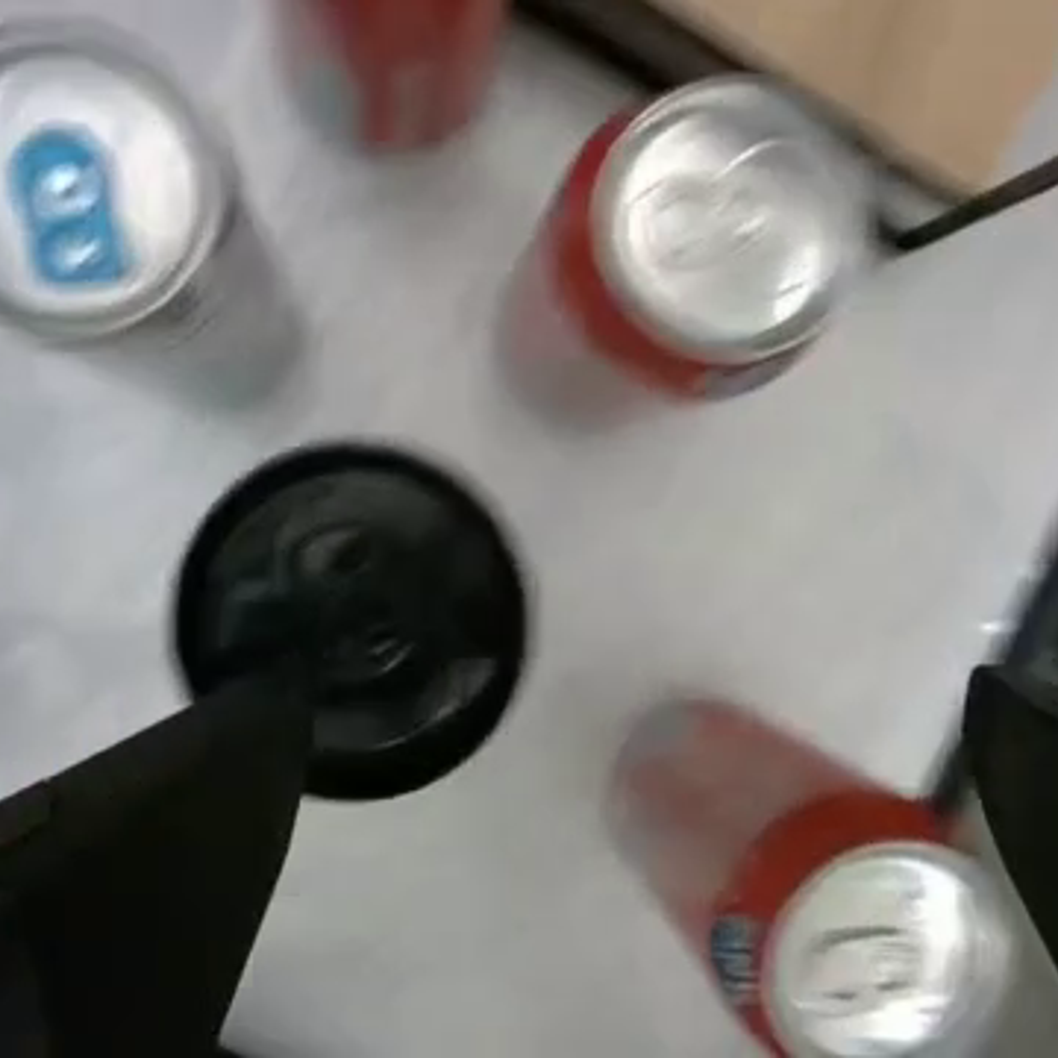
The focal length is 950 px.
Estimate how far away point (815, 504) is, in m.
0.332
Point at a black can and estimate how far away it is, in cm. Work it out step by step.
Position in the image: (354, 621)
Edge pixels: (220, 503), (492, 727)
Apparent span = √((492 − 220)² + (727 − 503)²) = 352 px
Physical span ≈ 6.0 cm
Depth = focal length × physical span / apparent span = 950 × 6.0 / 352 = 16.2 cm
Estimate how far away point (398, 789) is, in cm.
15.8
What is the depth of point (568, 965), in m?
0.325
